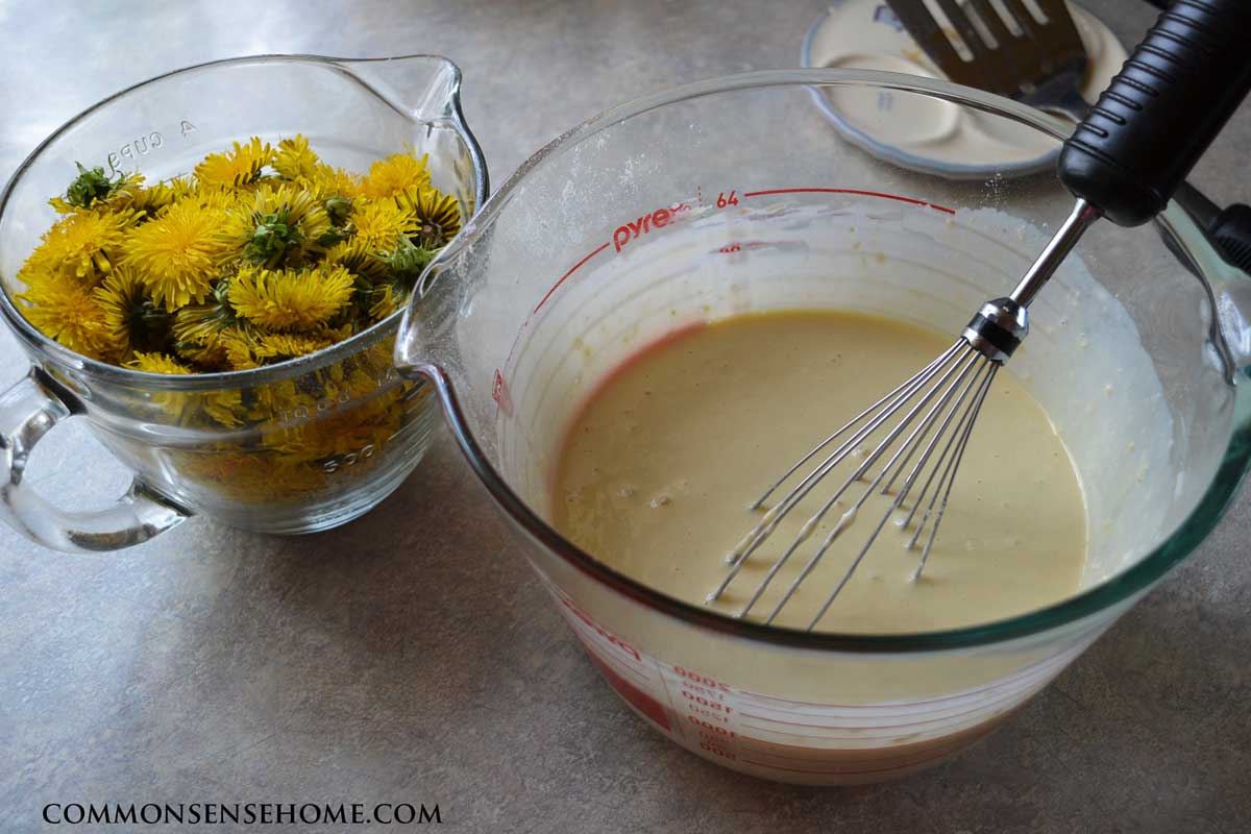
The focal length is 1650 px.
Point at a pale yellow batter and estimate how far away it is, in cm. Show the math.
Pixel: (764, 420)
Endpoints: (569, 432), (1083, 529)
Size in the image = sqrt((1083 - 569)^2 + (529 - 432)^2) = 523 px
True size: about 16.2 cm
Depth = focal length * true size / size in the image = 1650 * 16.2 / 523 = 51.1 cm
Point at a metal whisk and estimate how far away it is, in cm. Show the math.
Pixel: (918, 427)
Endpoints: (742, 615), (1099, 214)
Size in the image = sqrt((1099 - 742)^2 + (615 - 214)^2) = 537 px
True size: about 15.5 cm
Depth = focal length * true size / size in the image = 1650 * 15.5 / 537 = 47.6 cm
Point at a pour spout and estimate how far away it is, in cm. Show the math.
Pixel: (412, 83)
Endpoints: (336, 62), (459, 96)
Size in the image = sqrt((459 - 336)^2 + (96 - 62)^2) = 128 px
True size: about 4.4 cm
Depth = focal length * true size / size in the image = 1650 * 4.4 / 128 = 56.7 cm
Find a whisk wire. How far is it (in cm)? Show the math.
Pixel: (887, 469)
Endpoints: (769, 621), (980, 354)
Size in the image = sqrt((980 - 769)^2 + (621 - 354)^2) = 340 px
True size: about 9.5 cm
Depth = focal length * true size / size in the image = 1650 * 9.5 / 340 = 46.1 cm
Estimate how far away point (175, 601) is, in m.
0.522
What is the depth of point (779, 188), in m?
0.546
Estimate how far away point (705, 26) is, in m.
0.718
